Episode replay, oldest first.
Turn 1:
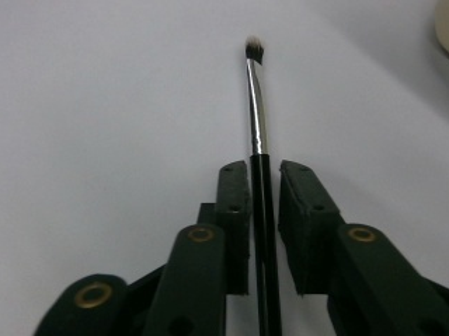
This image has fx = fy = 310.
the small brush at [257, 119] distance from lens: 11.9 centimetres.
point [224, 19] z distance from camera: 13.8 centimetres.
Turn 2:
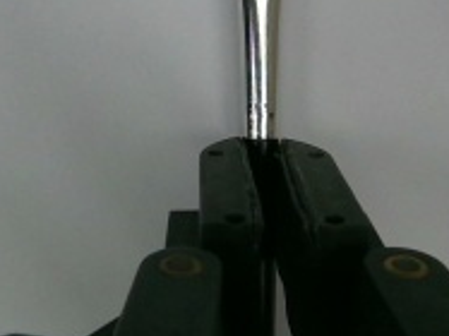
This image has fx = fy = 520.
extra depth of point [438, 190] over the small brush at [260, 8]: 2.3 centimetres.
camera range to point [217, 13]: 10.8 centimetres.
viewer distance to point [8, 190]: 10.9 centimetres.
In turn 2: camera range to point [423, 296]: 6.5 centimetres.
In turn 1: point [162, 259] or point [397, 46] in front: Point [162, 259].
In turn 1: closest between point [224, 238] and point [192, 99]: Point [224, 238].
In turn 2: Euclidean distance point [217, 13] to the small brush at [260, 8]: 2.0 centimetres.
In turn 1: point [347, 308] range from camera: 6.2 centimetres.
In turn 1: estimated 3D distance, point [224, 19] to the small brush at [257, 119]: 5.3 centimetres.
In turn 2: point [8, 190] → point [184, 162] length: 3.8 centimetres.
